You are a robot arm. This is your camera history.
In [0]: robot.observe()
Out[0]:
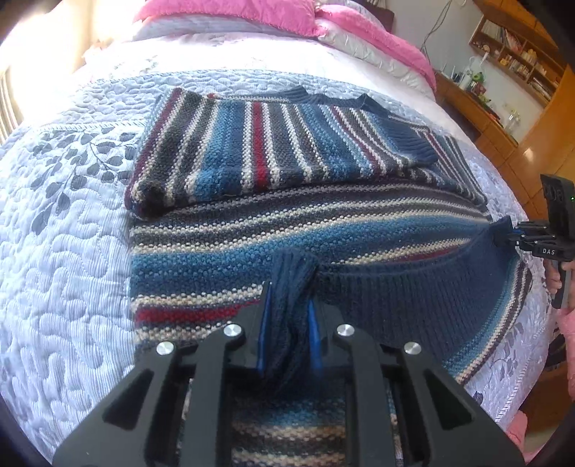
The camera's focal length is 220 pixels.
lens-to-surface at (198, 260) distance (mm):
145
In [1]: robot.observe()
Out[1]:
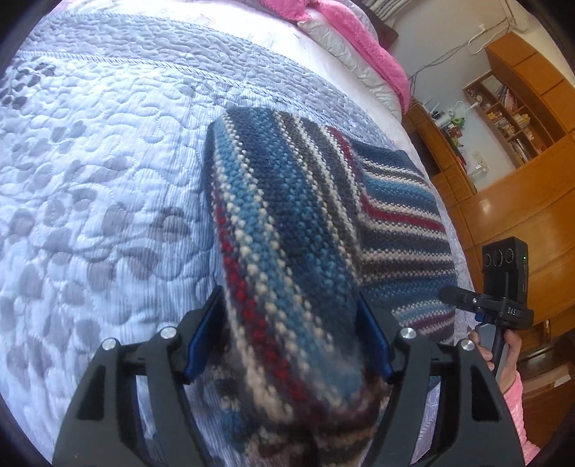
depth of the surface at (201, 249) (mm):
132
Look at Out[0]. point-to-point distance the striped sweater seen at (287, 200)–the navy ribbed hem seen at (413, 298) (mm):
130
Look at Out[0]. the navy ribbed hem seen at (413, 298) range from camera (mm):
145
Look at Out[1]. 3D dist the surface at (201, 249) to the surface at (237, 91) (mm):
203
